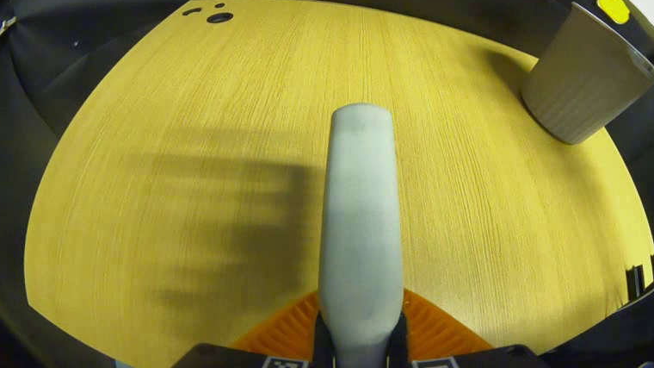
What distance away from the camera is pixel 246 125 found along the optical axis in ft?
0.951

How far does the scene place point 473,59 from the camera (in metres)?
0.427

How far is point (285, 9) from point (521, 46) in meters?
0.568

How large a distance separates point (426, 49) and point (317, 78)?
0.765 feet

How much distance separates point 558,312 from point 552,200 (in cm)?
17.3

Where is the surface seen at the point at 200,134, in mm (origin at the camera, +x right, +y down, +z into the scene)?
(-141, -59, 277)

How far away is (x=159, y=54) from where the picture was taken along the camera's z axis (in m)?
0.338

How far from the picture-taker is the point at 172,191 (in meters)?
0.242

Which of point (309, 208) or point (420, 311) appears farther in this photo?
point (309, 208)

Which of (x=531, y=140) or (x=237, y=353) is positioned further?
(x=531, y=140)

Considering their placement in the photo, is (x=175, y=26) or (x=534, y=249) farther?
(x=175, y=26)

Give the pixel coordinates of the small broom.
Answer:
(358,214)

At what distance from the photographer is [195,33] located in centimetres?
37.4

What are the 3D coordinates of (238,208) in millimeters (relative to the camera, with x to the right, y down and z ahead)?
(-81, 26, 243)

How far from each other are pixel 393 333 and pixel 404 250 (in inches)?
5.76

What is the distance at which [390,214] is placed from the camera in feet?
0.401

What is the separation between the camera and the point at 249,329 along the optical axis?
0.189 meters

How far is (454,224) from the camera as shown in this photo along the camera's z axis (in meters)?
0.254
